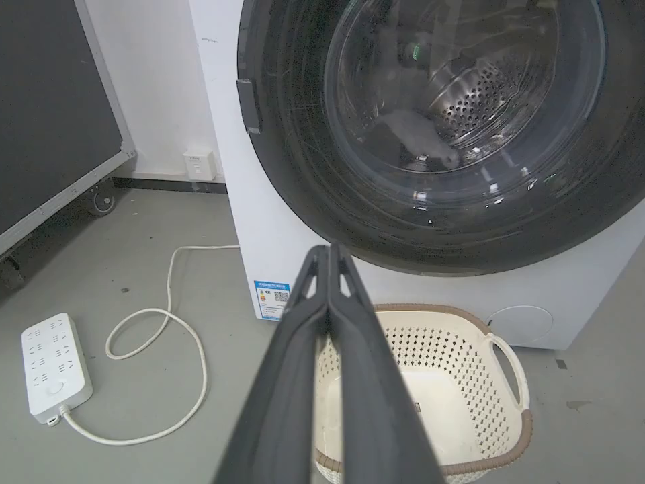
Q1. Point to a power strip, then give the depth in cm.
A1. column 54, row 366, 64 cm

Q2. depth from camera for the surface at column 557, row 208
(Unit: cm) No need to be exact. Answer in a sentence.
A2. It's 40 cm away.

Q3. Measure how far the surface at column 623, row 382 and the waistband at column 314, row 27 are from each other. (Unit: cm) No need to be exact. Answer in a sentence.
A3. I don't see any waistband in this image.

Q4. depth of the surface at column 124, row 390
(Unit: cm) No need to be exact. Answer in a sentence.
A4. It's about 62 cm away.

